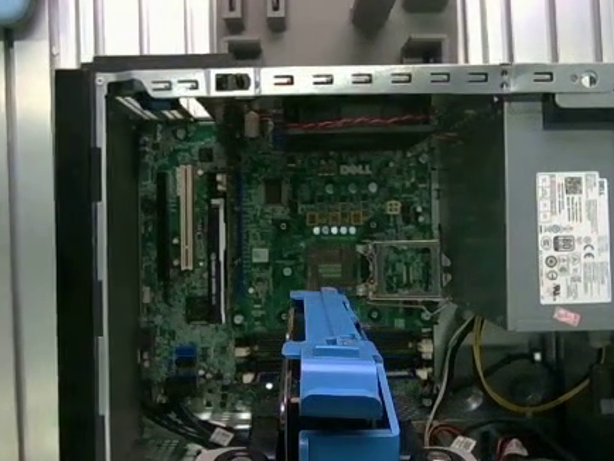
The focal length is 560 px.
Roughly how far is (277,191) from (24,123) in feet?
0.759

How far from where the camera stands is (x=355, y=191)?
0.464 metres

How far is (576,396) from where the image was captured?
1.452 ft

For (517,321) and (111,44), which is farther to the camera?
(111,44)

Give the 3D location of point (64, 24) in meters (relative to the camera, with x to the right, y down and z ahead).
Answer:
(-0.213, -0.181, 0.479)

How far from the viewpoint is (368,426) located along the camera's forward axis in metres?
0.128

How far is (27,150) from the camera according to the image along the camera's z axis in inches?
18.91

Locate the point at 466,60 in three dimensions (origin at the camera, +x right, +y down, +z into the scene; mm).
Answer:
(141, -151, 493)

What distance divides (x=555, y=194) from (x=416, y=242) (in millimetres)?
146

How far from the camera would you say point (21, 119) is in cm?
47.9

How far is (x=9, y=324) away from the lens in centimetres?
48.3

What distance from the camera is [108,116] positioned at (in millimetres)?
325

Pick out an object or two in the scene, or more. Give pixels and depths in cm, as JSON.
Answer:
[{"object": "blue rail", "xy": [340, 412], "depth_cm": 12.4}, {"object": "power supply", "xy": [566, 231], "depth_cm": 33.3}]

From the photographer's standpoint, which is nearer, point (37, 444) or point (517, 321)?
point (517, 321)

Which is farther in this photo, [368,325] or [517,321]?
[368,325]

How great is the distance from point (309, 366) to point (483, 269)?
10.56 inches

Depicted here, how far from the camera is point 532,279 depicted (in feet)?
1.093

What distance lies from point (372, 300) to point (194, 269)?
0.490ft
